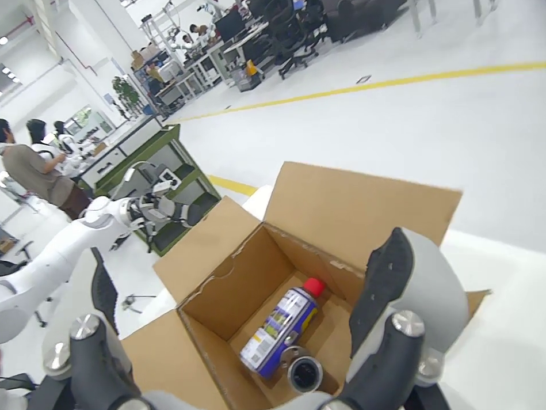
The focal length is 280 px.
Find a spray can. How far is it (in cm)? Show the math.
Location: (291, 318)
Opposite edges: (270, 313), (299, 336)
Apparent size = sqrt((299 - 270)^2 + (336 - 313)^2) = 37 px
True size: about 6.3 cm
Depth = focal length * true size / apparent size = 280 * 6.3 / 37 = 47.7 cm
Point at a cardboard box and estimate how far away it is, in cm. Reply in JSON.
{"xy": [226, 274], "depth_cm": 53.6}
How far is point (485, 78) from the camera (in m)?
1.675
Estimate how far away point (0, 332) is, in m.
0.517
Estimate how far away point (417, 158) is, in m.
1.555
